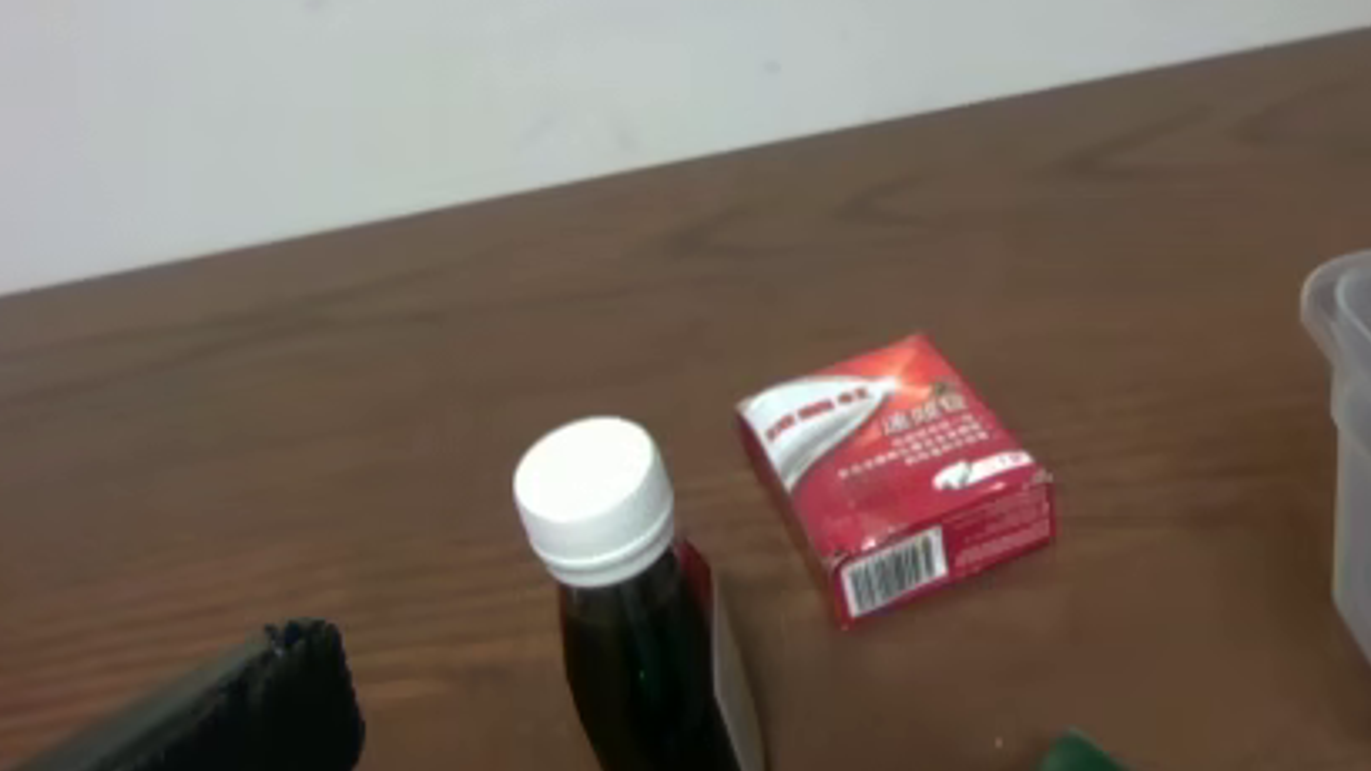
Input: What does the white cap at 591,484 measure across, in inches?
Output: around 1.2 inches
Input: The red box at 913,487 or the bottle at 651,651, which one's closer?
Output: the bottle
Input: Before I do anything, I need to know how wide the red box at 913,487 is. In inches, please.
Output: around 2.7 inches
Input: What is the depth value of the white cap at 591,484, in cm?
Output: around 22.0 centimeters
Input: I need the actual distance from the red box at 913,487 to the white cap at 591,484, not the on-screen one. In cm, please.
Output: around 12.0 centimeters
